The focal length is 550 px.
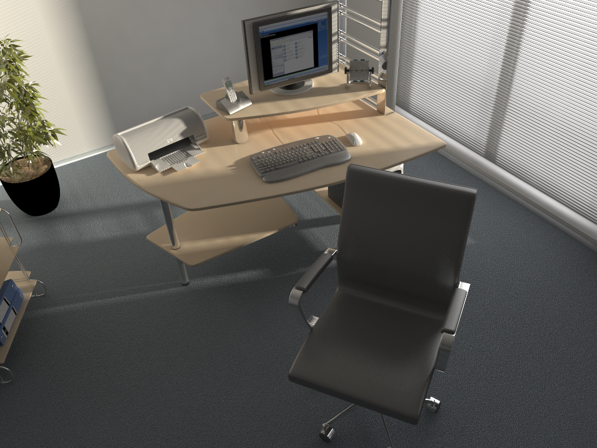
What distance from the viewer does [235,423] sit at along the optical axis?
2.45m

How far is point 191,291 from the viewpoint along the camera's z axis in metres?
3.09

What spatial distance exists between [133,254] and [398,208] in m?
1.90

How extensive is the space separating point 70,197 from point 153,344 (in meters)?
1.55

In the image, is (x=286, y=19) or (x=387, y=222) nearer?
(x=387, y=222)

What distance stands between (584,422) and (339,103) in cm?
187

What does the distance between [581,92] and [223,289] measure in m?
2.23

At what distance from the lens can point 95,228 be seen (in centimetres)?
357

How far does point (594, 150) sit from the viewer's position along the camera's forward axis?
3043 mm

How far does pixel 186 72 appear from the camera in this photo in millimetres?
4329

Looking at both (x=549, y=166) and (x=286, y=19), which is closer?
(x=286, y=19)

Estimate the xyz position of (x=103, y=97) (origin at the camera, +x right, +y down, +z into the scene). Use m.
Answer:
(-1.43, -0.93, 4.08)

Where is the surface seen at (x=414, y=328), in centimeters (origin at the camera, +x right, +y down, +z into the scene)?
(46, 41, 218)

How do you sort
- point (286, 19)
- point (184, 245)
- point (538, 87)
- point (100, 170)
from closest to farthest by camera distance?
point (286, 19), point (184, 245), point (538, 87), point (100, 170)

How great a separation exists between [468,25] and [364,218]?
2028 millimetres

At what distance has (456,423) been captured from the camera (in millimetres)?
2398

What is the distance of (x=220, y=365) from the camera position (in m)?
2.70

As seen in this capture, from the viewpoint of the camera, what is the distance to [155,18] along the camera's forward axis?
3984 mm

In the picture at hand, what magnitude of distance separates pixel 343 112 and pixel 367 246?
117 centimetres

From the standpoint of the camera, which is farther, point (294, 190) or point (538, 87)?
point (538, 87)

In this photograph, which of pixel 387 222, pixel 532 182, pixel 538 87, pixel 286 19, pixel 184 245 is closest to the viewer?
pixel 387 222

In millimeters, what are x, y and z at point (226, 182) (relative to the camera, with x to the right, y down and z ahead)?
(-338, -195, 2614)

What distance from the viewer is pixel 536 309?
9.40 ft
